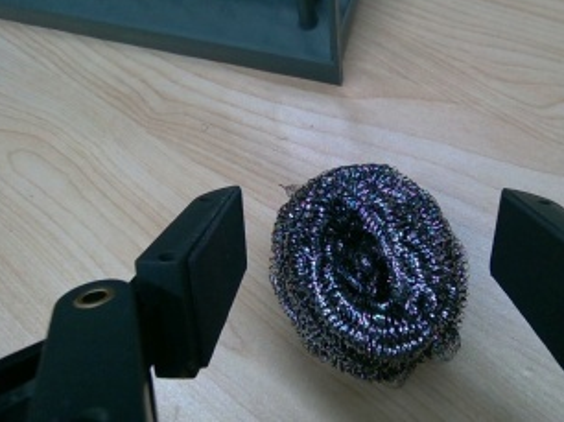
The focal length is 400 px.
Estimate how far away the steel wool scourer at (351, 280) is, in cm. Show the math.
Real size ≈ 5.3 cm
Opposite edges: (286, 315), (451, 229)
Size in the image = √((451 − 286)² + (315 − 229)²) = 186 px
Distance = focal length × real size ÷ size in the image = 400 × 5.3 ÷ 186 = 11.4 cm
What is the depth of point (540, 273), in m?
0.084
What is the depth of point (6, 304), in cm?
15.8
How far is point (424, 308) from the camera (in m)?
0.103
